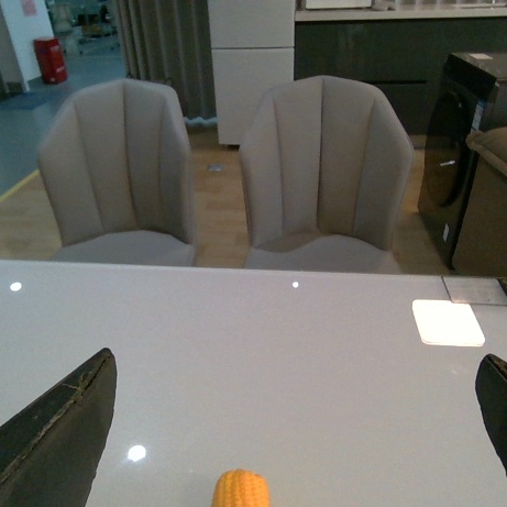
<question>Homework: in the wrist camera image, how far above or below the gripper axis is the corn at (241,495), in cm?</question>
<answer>27.3 cm down</answer>
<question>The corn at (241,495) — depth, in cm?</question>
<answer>36.0 cm</answer>
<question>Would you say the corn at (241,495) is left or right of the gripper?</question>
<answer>Left</answer>
